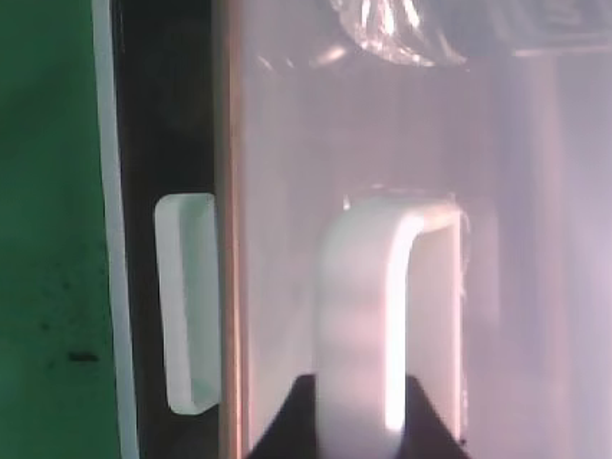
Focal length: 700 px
viewer distance to the spot at [173, 449]	35.6 cm
the spot at [66, 12] depth (from camera)	35.0 cm
lens-to-spot at [117, 82] distance	36.2 cm
range to the spot at [216, 438]	34.5 cm
